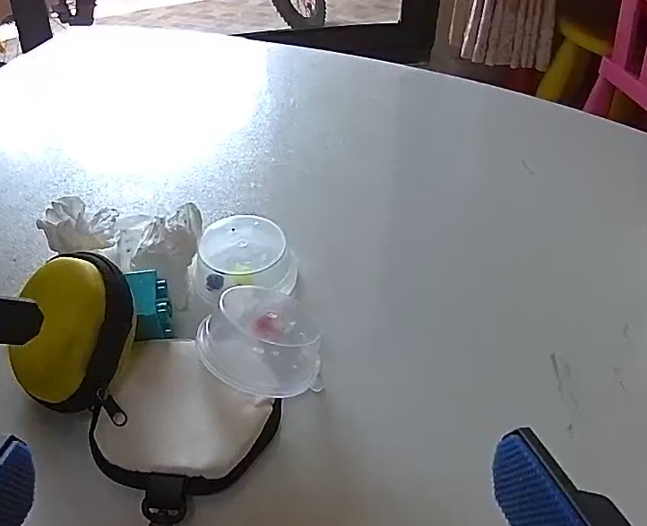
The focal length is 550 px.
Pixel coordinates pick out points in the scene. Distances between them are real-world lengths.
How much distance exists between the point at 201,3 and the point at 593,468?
7.190 ft

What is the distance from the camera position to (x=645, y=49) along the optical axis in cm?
97.7

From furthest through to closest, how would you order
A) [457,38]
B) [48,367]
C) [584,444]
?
1. [457,38]
2. [584,444]
3. [48,367]

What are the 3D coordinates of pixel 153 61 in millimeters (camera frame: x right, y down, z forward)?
(-178, -219, 546)

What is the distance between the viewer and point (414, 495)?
22.3cm

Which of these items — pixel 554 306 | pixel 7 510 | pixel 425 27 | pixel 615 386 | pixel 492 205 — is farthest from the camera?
pixel 425 27

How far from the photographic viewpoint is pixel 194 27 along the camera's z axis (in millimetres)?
1787

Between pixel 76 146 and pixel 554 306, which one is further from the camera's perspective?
pixel 76 146

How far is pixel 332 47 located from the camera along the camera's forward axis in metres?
1.517

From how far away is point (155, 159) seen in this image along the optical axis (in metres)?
0.402

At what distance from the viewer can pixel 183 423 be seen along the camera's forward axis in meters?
0.225

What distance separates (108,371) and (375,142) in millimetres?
283

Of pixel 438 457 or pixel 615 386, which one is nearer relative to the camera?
pixel 438 457

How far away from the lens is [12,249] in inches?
12.86

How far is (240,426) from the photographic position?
22.5 centimetres

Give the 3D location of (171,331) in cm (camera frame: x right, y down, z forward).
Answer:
(-7.9, 3.5, 27.8)

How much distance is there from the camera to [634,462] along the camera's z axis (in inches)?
9.14

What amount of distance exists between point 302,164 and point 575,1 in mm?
1252

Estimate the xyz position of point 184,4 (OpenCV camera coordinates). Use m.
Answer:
(-0.536, -1.053, 2.002)

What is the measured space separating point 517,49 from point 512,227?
3.783 feet

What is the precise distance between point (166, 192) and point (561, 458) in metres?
0.300

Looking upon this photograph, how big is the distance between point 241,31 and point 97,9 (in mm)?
492

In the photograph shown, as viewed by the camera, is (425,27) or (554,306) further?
(425,27)
